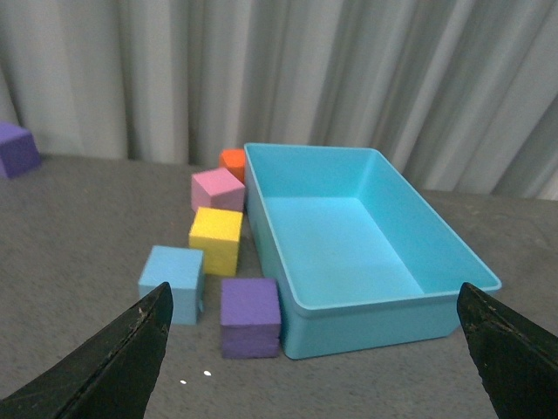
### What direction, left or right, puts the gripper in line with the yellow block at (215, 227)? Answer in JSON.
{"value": "left"}

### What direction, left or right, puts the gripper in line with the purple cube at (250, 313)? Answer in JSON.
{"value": "left"}

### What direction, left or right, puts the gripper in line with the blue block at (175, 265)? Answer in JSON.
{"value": "left"}

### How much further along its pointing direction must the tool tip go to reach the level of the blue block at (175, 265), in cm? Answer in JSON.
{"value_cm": 21.9}

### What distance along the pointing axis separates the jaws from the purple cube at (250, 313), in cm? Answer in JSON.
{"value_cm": 16.7}

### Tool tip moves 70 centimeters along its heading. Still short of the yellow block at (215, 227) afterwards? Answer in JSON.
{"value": false}

